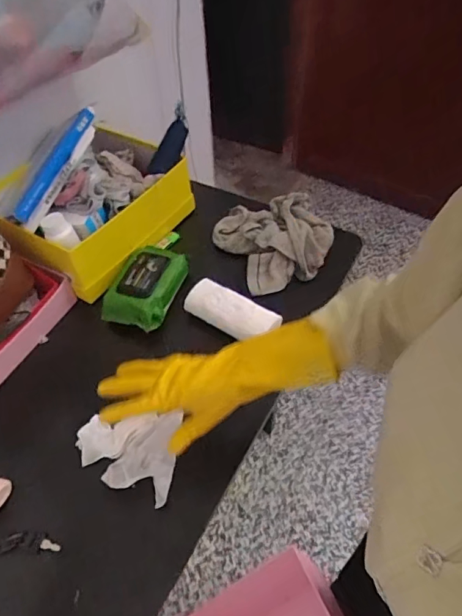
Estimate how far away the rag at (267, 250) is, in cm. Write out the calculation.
Edge pixels: (247, 287), (332, 226)
Actual size ≈ 19.0 cm
Apparent size = √((332 - 247)² + (287 - 226)²) = 105 px
Focal length ≈ 460 px
Distance = focal length · actual size / apparent size = 460 · 19.0 / 105 = 83.2 cm
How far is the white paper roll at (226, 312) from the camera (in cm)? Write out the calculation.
Edge pixels: (192, 287), (271, 329)
Actual size ≈ 14.3 cm
Apparent size = √((271 - 192)² + (329 - 287)²) = 89 px
Distance = focal length · actual size / apparent size = 460 · 14.3 / 89 = 73.9 cm
